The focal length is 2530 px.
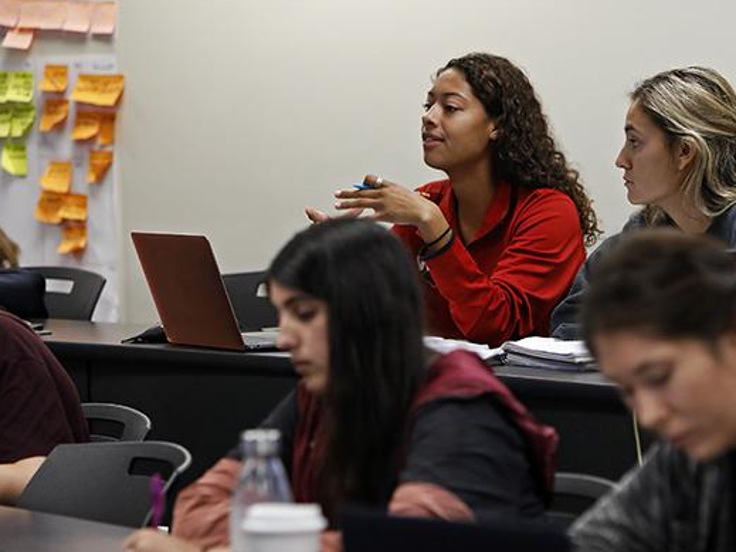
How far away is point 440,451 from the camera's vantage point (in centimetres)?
305

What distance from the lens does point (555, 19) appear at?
7.45 meters

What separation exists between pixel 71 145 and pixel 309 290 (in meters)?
6.32

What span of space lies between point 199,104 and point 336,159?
734mm

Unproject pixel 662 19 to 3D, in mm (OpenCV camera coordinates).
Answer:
(829, -722, 7093)

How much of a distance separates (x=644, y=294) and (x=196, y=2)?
21.2ft

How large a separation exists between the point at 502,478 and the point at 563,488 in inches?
22.6

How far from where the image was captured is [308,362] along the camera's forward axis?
3175mm

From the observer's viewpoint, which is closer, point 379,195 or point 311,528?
point 311,528

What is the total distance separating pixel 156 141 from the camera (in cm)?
900

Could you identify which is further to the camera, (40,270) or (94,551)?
(40,270)

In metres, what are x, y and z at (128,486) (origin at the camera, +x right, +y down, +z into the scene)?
(-0.37, 0.33, 3.95)

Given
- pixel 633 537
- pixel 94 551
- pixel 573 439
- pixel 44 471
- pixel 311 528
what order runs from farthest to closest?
pixel 573 439 > pixel 44 471 > pixel 94 551 > pixel 633 537 > pixel 311 528

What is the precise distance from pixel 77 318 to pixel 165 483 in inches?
167

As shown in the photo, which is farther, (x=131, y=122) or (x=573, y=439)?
(x=131, y=122)

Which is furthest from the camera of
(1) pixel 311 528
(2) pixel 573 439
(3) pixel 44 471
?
(2) pixel 573 439

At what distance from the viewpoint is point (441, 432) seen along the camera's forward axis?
3078mm

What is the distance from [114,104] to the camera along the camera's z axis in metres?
9.06

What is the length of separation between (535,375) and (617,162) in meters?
0.93

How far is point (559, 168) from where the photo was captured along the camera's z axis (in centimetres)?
648

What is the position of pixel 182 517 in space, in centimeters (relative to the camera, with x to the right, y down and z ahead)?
(-26, 34, 358)

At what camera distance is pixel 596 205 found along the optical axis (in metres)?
7.45

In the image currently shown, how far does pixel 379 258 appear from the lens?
3.17m
